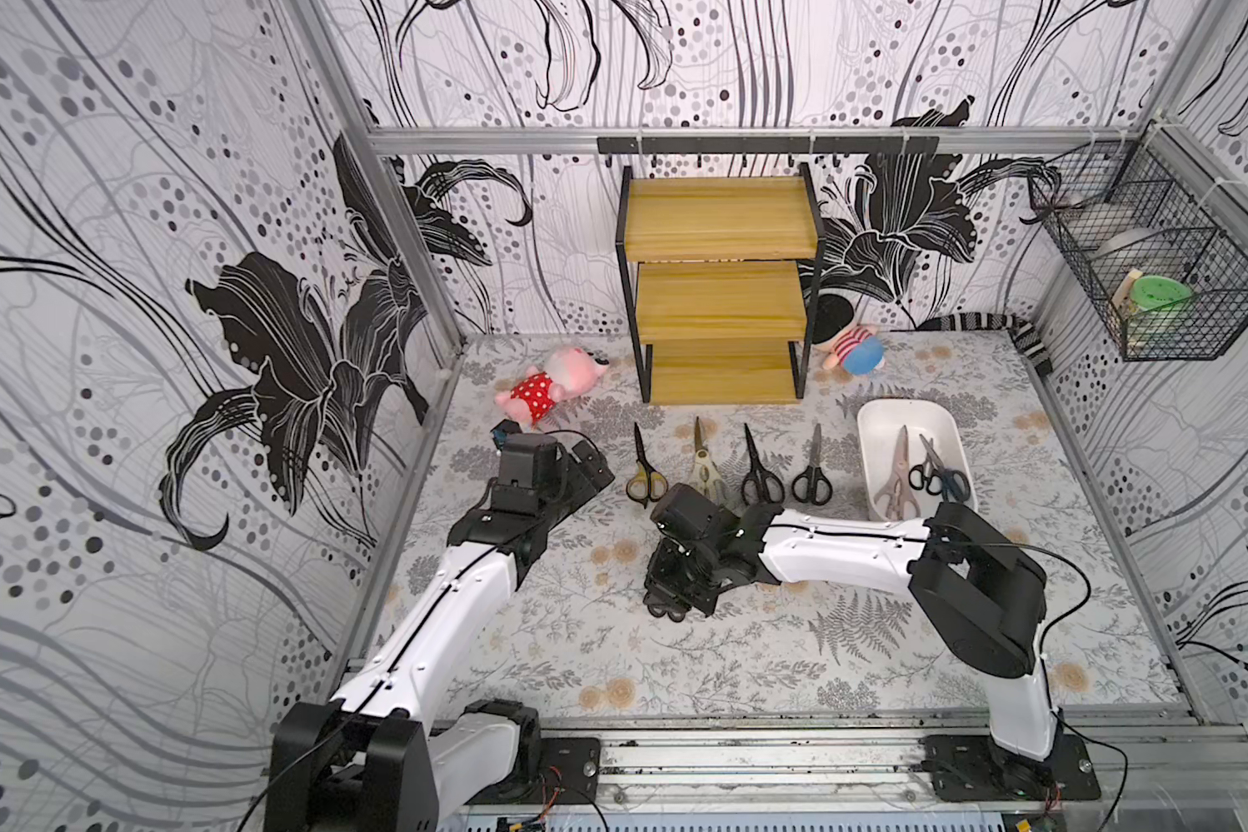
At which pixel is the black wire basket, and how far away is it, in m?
(1173, 266), 0.912 m
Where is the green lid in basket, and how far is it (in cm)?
(1149, 292), 81.0 cm
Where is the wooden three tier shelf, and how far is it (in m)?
(719, 270), 1.134 m
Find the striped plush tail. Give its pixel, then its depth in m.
(1023, 331), 1.234 m
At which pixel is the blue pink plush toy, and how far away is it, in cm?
(859, 351), 113.8 cm
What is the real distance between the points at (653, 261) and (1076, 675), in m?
0.928
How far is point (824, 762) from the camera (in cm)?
76.2
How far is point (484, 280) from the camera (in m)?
1.170
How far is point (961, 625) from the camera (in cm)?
48.8
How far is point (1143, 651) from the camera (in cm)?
84.1
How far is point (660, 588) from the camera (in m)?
0.770
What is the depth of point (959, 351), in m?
1.217
